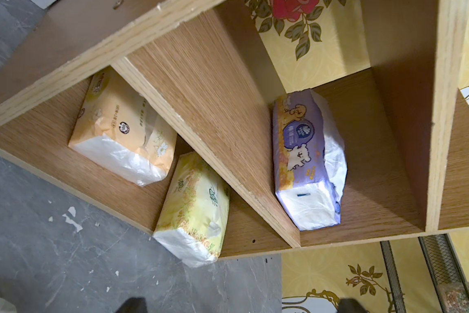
Q: Does the lavender tissue pack surpass 0.2 m in width? Format: JSON
A: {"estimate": false}
Q: Depth estimate for the lavender tissue pack, please. Measure in m. Format: JSON
A: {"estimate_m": 0.287}
